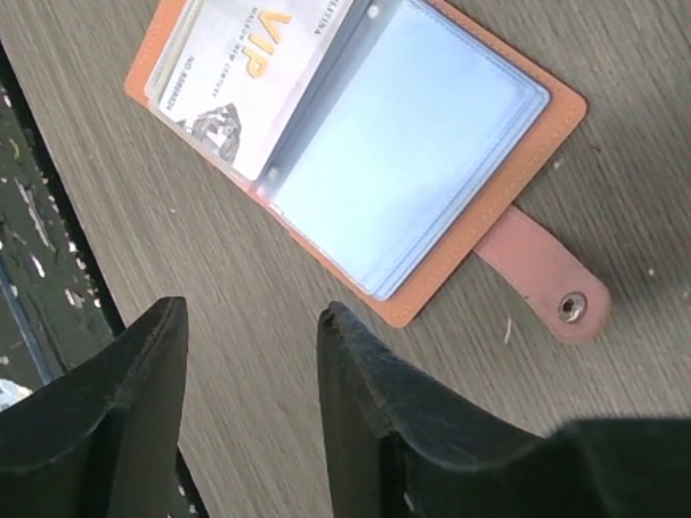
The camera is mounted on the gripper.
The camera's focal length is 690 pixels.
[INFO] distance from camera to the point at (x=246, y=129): 26.3 cm.
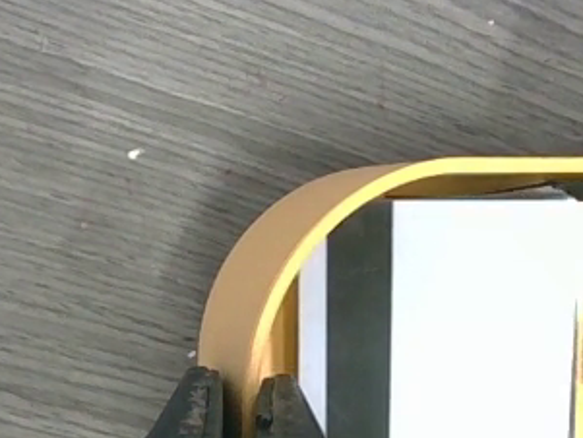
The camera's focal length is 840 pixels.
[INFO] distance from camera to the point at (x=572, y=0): 20.7 cm.
